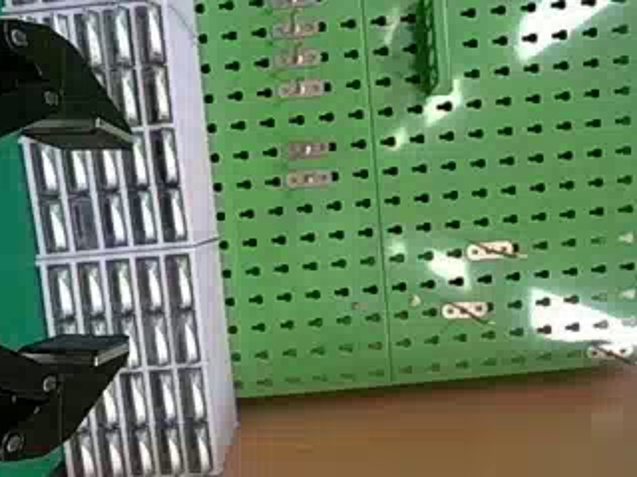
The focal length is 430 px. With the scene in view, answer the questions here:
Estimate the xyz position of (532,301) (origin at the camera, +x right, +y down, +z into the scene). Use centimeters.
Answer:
(37.2, 10.9, 74.7)

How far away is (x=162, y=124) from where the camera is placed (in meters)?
0.576

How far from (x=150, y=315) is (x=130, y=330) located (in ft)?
0.118

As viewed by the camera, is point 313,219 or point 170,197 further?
point 313,219

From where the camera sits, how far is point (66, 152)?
0.578 m

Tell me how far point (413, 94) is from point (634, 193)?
1.362 ft

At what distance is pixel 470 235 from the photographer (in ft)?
2.428

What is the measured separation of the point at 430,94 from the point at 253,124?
298mm

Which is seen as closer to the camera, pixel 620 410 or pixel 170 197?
pixel 170 197

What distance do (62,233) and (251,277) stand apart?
0.296 m

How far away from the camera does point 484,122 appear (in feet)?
2.383

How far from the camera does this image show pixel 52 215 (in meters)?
0.585

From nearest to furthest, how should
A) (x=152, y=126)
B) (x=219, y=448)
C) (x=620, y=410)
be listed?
(x=152, y=126)
(x=219, y=448)
(x=620, y=410)

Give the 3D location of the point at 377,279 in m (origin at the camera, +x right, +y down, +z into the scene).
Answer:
(0.101, 0.071, 0.747)

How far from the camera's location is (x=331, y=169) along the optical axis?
0.733m

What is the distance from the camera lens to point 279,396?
0.819m

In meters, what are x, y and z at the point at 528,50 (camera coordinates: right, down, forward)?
(0.350, -0.314, 0.718)

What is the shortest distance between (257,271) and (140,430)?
12.06 inches

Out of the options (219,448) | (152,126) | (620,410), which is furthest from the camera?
(620,410)

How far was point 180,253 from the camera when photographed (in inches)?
23.18

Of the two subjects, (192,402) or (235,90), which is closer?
(192,402)

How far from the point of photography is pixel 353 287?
2.454ft

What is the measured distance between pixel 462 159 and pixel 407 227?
0.148m
